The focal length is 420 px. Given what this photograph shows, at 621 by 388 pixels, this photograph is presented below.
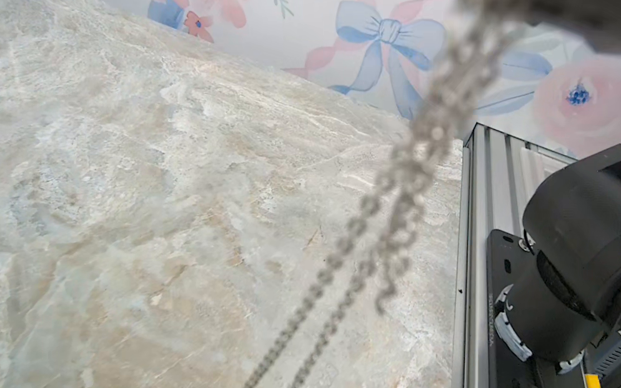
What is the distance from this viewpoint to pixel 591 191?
0.223 metres

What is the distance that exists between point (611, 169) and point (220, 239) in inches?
10.75

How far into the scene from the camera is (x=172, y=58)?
505 mm

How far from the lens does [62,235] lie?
1.030 ft

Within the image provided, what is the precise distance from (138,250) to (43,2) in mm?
383

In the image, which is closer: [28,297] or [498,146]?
[28,297]

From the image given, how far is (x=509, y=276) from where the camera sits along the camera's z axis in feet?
1.120

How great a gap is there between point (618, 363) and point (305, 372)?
249 millimetres

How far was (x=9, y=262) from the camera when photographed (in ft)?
0.965

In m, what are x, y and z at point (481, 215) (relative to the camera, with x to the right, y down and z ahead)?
(0.177, 0.021, 0.409)

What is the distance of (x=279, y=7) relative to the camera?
55.1 cm

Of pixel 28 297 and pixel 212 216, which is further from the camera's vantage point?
pixel 212 216

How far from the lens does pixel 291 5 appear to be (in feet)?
1.788

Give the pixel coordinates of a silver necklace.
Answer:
[433, 124]

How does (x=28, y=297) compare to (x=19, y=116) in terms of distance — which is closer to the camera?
(x=28, y=297)

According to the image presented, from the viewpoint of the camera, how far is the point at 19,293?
28.1 cm

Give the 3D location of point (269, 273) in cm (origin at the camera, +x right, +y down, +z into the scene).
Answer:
(-2.7, 5.4, 31.8)

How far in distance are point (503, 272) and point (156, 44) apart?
446mm
